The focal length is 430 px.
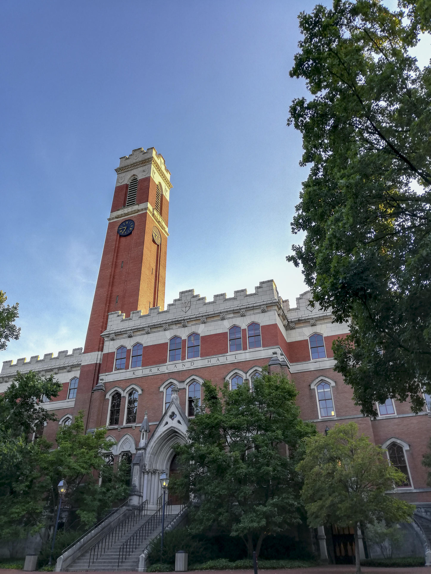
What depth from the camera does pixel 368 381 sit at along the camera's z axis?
13977 millimetres

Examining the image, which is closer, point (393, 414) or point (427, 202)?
point (427, 202)

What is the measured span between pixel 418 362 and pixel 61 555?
17.1 metres

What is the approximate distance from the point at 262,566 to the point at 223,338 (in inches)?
543

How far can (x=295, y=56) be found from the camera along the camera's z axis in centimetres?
1367

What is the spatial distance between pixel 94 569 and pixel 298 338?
684 inches

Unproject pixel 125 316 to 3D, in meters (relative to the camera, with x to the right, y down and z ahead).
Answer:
(-7.22, 2.33, 34.72)

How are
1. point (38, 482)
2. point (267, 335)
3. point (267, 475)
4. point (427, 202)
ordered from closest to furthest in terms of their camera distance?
point (427, 202)
point (267, 475)
point (38, 482)
point (267, 335)

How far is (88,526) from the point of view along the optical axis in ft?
70.3

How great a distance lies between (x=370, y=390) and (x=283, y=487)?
7418 millimetres

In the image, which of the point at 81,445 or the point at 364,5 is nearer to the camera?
the point at 364,5

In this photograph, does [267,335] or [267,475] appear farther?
[267,335]

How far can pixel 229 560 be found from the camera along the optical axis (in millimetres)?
18469

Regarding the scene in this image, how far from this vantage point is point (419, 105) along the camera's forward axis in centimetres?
1137

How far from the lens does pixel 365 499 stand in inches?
609

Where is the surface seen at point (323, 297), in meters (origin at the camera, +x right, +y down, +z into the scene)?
(3.10, 0.29, 12.42)

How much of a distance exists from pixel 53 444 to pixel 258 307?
16107mm

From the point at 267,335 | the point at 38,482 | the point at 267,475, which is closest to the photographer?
the point at 267,475

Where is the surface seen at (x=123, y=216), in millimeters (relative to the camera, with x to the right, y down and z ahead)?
(-8886, -6787, 41906)

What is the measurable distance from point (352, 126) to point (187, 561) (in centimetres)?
1707

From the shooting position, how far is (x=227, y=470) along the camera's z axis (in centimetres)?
1891

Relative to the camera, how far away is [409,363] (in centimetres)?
1196

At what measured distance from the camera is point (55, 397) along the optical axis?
35.1 meters
